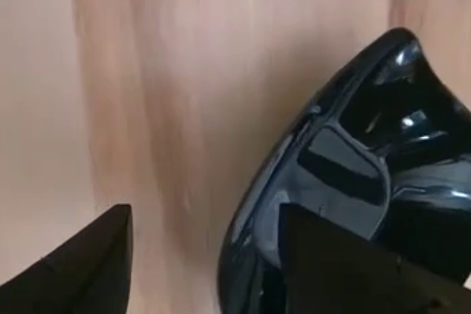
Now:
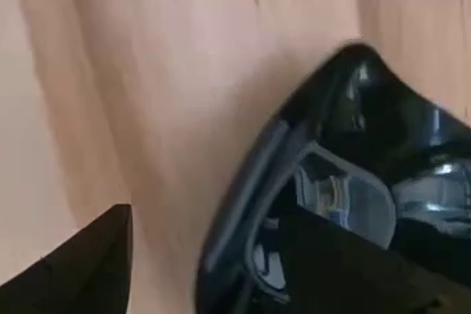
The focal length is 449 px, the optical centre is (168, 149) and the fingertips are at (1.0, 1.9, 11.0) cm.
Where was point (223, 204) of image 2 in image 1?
[257, 172]
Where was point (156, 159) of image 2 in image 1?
[183, 120]
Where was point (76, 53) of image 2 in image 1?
out of view
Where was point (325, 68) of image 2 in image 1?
[369, 50]
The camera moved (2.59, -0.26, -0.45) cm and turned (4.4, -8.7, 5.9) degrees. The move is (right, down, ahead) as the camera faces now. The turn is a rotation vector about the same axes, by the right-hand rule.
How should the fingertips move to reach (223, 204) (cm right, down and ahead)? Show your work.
Same point in image 1: (257, 172)
Lens distortion: small
With the camera's turn undone = (257, 172) rotated by (-4.4, 8.7, -5.9) degrees = (335, 195)
Disparity in x = 335 − 223 = 112 px
Pixels from centre = 335 − 168 = 167 px
Depth = (focal length × move right − pixels from centre × move ahead) / disparity = (449 × 2.59 − 167 × (-0.45)) / 112 = (1162.91 − (-75.15)) / 112 = 1238.06 / 112 = 11.1 cm
Right of the camera = (x − centre x) × depth / focal length = (223 − 168) × 11.1 / 449 = 1.4 cm
Down from the camera = (y − centre y) × depth / focal length = (204 − 149) × 11.1 / 449 = 1.4 cm
Offset = (right, down, depth) − fingertips = (1.4, 1.4, 11.1) − (1.0, 1.9, 11.0) = (0.4, -0.5, 0.1) cm
Between the fingers? yes
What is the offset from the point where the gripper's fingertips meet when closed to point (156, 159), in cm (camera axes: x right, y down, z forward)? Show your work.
Same point in image 1: (183, 120)
Lens distortion: small
With the camera's turn undone = (183, 120) rotated by (-4.4, 8.7, -5.9) degrees = (251, 149)
Disparity in x = 251 − 156 = 95 px
Pixels from centre = 251 − 168 = 83 px
Depth = (focal length × move right − pixels from centre × move ahead) / disparity = (449 × 2.59 − 83 × (-0.45)) / 95 = (1162.91 − (-37.35)) / 95 = 1200.26 / 95 = 12.6 cm
Right of the camera = (x − centre x) × depth / focal length = (156 − 168) × 12.6 / 449 = -0.3 cm
Down from the camera = (y − centre y) × depth / focal length = (159 − 149) × 12.6 / 449 = 0.3 cm
Offset = (right, down, depth) − fingertips = (-0.3, 0.3, 12.6) − (1.0, 1.9, 11.0) = (-1.3, -1.6, 1.6) cm
Between the fingers? no
